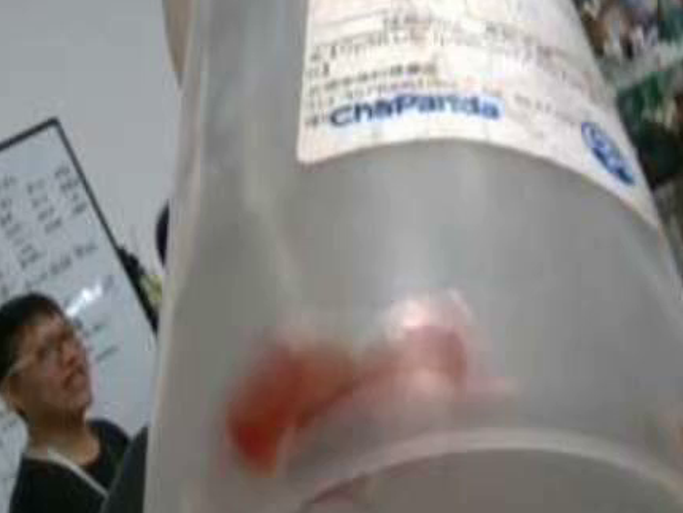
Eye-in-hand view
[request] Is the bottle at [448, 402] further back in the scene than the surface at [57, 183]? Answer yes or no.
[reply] No.
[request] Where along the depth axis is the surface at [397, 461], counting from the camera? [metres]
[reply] 0.07 metres.
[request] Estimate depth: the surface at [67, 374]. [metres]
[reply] 1.65 metres.
